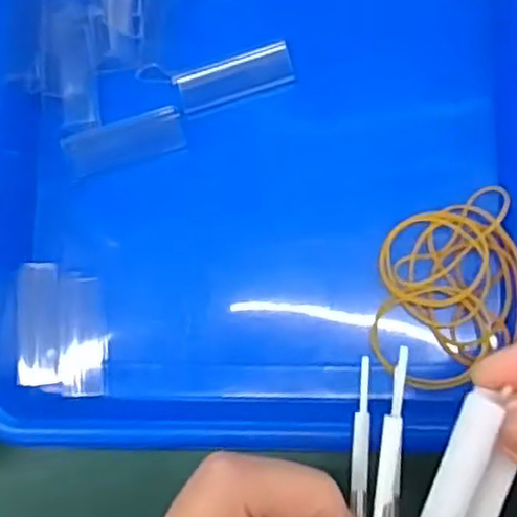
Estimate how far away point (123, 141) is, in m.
0.33
